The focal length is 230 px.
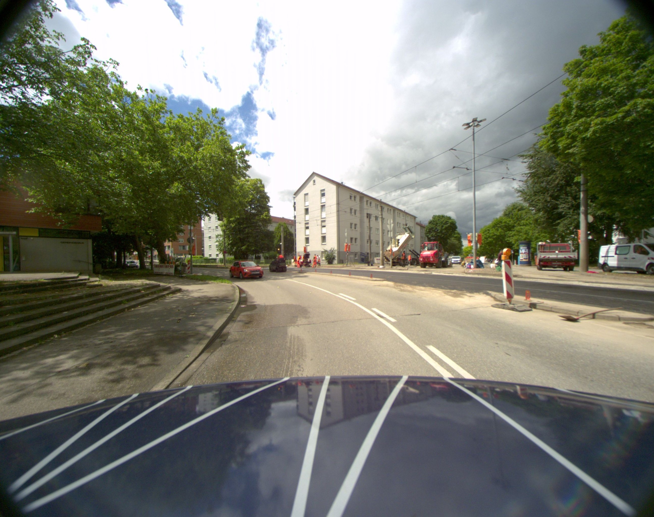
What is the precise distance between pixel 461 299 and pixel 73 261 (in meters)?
27.9

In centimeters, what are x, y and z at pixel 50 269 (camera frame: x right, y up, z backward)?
(-2169, -68, -1793)

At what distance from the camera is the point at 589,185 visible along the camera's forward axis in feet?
53.7

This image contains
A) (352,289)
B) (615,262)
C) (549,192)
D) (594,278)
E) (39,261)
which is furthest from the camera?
(549,192)

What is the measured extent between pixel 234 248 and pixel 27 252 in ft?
120

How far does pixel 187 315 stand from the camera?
21.6 feet

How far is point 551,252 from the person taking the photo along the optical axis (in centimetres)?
2004

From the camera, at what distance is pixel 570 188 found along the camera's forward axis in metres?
27.7

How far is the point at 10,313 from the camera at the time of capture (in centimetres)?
494

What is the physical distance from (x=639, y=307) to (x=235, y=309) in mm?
11349

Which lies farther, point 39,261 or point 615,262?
point 39,261

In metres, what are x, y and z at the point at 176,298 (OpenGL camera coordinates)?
(-6.21, -1.52, -9.40)

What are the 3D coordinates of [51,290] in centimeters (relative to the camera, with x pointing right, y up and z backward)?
(-922, -99, -766)

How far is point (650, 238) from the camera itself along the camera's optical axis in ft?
98.1

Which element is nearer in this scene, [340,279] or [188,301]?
[188,301]

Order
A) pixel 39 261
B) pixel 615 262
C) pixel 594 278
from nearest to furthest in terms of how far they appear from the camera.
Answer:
pixel 594 278 → pixel 615 262 → pixel 39 261

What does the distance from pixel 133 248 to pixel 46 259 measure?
57.2 ft

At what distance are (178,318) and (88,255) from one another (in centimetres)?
2117

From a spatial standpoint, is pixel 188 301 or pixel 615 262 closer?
pixel 188 301

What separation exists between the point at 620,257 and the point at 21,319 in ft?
88.9

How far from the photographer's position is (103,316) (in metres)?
5.99

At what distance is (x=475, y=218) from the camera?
62.1ft

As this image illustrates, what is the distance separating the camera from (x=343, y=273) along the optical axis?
65.9 ft
